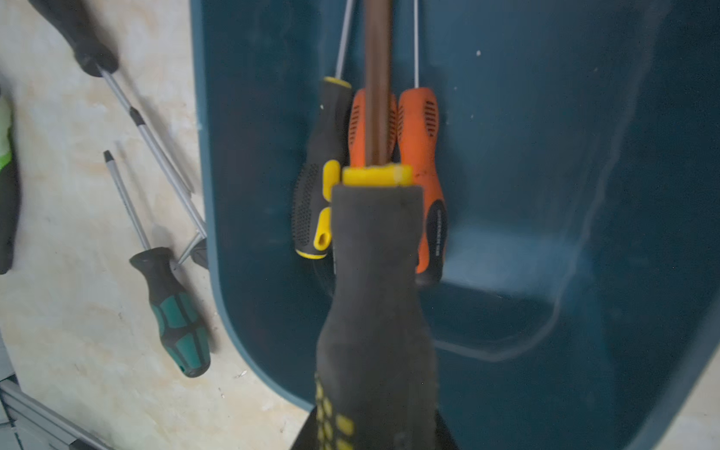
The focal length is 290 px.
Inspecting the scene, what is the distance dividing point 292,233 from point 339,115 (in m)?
0.06

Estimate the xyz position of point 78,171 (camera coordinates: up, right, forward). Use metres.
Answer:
(0.043, -0.251, 0.275)

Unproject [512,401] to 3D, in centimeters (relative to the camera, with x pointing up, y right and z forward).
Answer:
(-7.3, 6.8, 12.2)

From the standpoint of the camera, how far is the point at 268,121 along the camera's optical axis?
0.444ft

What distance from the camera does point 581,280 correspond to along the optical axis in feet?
0.40

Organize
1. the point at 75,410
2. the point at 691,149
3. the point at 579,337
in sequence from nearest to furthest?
the point at 691,149
the point at 579,337
the point at 75,410

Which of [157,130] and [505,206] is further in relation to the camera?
[157,130]

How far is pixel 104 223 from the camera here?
0.909 ft

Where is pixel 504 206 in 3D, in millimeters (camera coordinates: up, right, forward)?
(8, 68, 135)

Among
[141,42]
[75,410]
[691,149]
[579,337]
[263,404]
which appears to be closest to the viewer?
[691,149]

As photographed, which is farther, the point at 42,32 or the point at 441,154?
the point at 42,32

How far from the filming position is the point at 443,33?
0.13 meters

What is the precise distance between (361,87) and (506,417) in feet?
0.52

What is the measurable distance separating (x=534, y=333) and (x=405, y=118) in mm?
115

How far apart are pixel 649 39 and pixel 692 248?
0.08 metres

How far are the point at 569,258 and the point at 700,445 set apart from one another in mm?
103

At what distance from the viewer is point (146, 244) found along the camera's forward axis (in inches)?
10.01

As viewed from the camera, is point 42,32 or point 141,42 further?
point 42,32

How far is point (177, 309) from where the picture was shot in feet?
0.75

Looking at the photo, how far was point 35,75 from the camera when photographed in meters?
0.27

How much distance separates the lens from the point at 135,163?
0.24 meters

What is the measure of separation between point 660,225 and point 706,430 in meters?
0.11

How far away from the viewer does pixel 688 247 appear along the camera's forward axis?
75 mm
